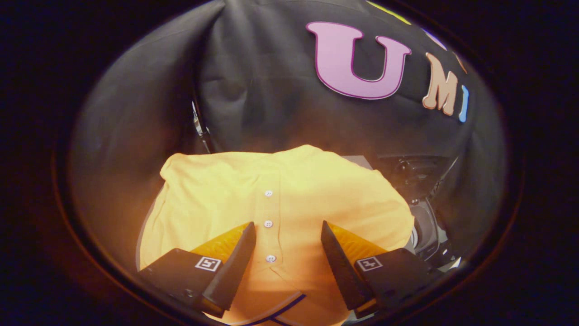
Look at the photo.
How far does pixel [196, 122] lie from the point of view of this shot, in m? Around 0.368 meters
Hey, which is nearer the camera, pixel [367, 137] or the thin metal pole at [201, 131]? The thin metal pole at [201, 131]
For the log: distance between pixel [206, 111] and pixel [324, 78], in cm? Around 37.1 centimeters
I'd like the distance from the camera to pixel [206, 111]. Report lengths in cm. Around 36.7 centimeters
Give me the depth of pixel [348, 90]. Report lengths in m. Around 0.365 meters
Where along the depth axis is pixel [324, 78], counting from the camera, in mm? Around 348 millimeters
